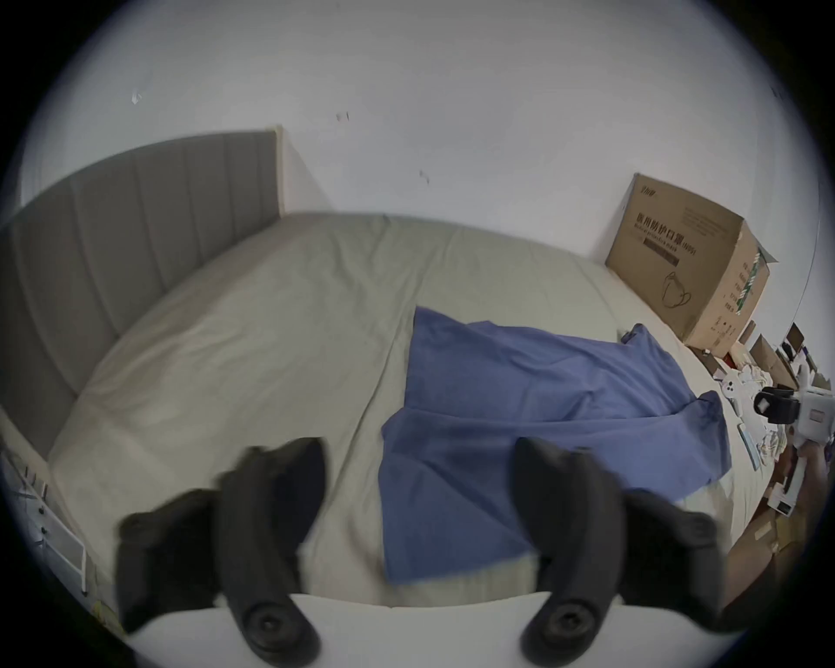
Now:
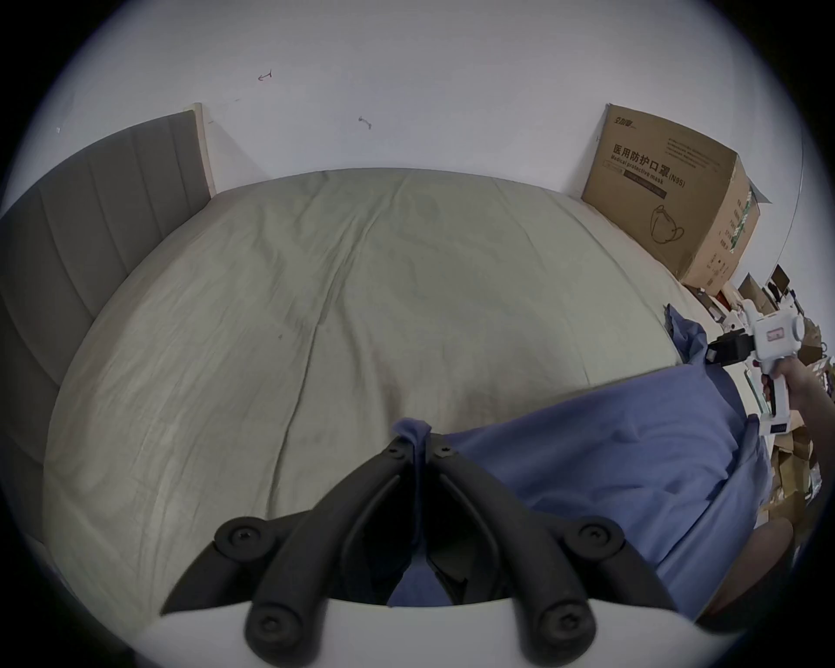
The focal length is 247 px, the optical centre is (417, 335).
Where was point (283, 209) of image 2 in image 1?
[355, 245]
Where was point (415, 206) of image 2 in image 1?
[462, 262]
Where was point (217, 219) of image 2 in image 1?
[293, 239]
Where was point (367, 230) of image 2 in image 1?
[426, 278]
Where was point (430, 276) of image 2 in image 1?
[471, 320]
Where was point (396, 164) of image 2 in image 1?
[446, 218]
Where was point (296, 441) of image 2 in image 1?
[378, 408]
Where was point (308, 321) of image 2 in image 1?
[386, 336]
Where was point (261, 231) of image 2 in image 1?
[339, 261]
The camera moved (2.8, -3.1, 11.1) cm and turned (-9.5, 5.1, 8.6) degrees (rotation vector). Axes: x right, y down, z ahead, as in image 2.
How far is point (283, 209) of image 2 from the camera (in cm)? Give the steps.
Same point in image 1: (355, 245)
Lens distortion: too large to triangulate
Depth: about 42.1 cm
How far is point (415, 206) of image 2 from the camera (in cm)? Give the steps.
Same point in image 1: (462, 262)
Lens distortion: too large to triangulate
Depth: about 44.1 cm
